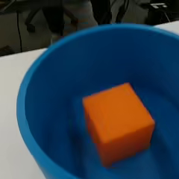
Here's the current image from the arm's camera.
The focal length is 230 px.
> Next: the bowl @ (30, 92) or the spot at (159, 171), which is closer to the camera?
The bowl @ (30, 92)
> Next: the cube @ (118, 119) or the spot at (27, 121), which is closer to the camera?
The spot at (27, 121)
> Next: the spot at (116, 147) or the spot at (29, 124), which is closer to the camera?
The spot at (29, 124)
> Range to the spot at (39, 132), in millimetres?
206 millimetres
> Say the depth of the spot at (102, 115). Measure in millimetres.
208 millimetres
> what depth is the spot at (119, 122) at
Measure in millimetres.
201 millimetres
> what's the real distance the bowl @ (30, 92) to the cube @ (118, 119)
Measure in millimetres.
81 millimetres
